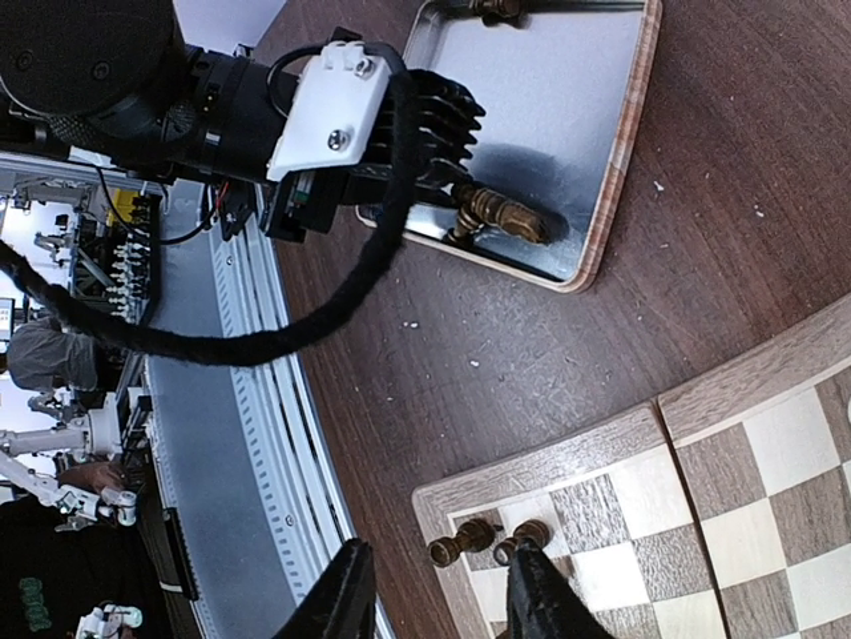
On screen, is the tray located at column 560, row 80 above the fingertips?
Yes.

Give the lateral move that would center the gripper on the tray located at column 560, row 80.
Right by 0.066 meters.

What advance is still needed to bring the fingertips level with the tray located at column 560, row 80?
0.182 meters.

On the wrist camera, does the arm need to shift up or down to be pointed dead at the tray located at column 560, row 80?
Up.

